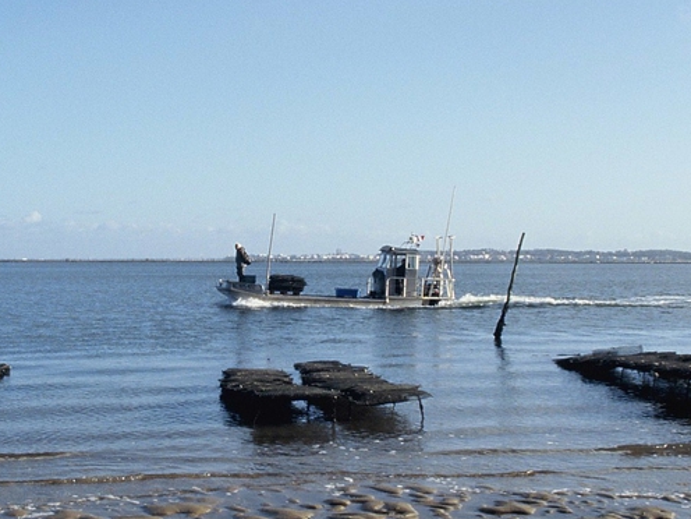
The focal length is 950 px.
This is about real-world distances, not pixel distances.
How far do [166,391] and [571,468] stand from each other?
40.4 ft

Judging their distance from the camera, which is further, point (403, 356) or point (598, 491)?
point (403, 356)

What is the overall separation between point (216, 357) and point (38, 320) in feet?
72.1

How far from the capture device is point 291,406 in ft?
72.9

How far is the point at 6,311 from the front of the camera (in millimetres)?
59976

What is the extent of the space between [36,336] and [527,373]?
2253 cm

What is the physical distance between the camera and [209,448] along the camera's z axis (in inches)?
687

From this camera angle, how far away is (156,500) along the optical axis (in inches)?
528

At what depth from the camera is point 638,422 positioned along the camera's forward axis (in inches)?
840

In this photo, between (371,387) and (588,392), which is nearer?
(371,387)

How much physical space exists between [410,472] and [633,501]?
3601 mm

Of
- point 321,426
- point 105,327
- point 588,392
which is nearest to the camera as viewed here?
point 321,426

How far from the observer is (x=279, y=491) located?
14.0 metres

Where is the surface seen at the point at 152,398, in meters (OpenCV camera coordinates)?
(-4.86, 3.50, 23.68)

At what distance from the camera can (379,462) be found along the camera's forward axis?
53.9 ft

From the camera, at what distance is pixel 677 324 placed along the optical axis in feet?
182

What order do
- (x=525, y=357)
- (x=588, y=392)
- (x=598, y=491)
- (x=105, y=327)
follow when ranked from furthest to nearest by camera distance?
(x=105, y=327), (x=525, y=357), (x=588, y=392), (x=598, y=491)

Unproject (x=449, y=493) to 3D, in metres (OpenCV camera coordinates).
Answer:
(1.51, 3.42, 14.03)

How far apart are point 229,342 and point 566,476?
1061 inches

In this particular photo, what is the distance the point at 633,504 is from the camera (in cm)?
1346

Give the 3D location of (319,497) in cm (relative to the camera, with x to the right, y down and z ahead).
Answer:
(-38, 342, 1368)

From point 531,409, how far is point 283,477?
373 inches

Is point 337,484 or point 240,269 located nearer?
point 337,484
